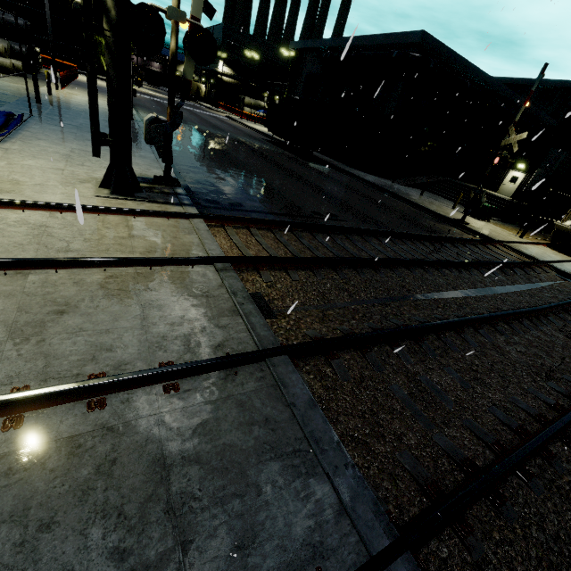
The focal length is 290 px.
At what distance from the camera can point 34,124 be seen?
10.2 metres

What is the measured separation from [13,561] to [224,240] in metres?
5.55

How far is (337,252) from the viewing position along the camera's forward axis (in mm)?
7715

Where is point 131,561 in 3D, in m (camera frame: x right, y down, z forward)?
(-0.97, 1.75, 1.81)

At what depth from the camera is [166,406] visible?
2.72 m

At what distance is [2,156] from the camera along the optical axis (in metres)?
6.89

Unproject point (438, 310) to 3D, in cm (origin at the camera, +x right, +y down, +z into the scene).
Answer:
(348, 56, 648)

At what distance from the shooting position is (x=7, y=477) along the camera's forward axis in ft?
6.53

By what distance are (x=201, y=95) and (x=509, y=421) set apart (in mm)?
80601

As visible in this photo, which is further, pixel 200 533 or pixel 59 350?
pixel 59 350

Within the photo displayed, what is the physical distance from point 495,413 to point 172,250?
5.72m

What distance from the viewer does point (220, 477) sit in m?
2.33

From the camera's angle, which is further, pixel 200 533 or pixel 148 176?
pixel 148 176

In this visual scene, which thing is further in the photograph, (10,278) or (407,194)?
(407,194)

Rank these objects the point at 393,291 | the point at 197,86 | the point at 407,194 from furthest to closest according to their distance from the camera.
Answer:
the point at 197,86 > the point at 407,194 > the point at 393,291

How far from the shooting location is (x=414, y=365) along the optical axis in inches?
175

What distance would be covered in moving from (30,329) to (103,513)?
2.12m

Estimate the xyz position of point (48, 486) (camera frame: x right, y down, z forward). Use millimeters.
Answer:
(-1666, 1415, 2008)

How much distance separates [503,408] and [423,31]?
93.0 ft

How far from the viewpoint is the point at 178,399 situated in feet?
9.24

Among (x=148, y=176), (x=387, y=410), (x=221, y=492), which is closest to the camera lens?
(x=221, y=492)

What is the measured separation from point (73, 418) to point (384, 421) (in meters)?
3.16

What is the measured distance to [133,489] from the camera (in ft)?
6.95
